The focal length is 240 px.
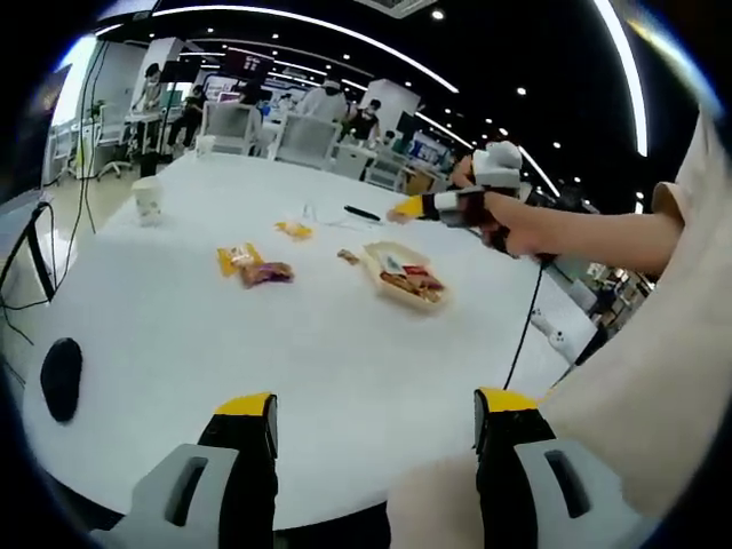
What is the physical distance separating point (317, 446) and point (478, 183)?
369mm

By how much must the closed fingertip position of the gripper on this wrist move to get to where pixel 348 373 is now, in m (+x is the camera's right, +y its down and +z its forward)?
(-0.026, 0.065, 0.162)

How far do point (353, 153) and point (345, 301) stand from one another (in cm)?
283.4

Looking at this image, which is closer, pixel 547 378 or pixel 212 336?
pixel 212 336

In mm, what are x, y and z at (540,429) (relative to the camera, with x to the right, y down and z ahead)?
(64, 56, 62)

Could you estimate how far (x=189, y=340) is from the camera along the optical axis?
22.0cm

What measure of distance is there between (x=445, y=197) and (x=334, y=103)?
7.260ft

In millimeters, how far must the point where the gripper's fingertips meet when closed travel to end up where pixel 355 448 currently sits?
152

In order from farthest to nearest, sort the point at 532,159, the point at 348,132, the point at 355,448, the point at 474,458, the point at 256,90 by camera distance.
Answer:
the point at 532,159 > the point at 348,132 > the point at 256,90 > the point at 474,458 > the point at 355,448

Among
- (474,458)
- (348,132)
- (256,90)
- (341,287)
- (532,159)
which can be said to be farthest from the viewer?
(532,159)

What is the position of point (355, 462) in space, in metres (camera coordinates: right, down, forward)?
(-0.016, 0.184, 0.196)

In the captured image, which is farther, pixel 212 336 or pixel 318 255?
pixel 318 255

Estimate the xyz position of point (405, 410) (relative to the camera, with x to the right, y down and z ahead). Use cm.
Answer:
(4.3, 16.2, 27.2)

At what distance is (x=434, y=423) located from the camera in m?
0.266

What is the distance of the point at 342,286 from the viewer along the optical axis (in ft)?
1.393

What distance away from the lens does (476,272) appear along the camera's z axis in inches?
30.36

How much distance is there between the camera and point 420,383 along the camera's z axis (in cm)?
31.6

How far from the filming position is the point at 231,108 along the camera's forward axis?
1248 millimetres

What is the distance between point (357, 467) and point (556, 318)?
1026mm

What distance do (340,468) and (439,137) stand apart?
6.558m

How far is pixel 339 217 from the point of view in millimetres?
665

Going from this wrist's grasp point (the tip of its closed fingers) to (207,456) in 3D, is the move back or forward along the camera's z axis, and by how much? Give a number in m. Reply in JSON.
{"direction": "back", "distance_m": 0.076}

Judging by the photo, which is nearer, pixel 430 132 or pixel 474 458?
pixel 474 458

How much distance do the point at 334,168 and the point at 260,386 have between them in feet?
9.752

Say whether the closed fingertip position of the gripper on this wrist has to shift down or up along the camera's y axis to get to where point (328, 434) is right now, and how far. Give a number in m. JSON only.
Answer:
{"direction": "down", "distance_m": 0.108}

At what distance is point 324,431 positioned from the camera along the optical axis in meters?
0.214

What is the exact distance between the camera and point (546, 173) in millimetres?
4462
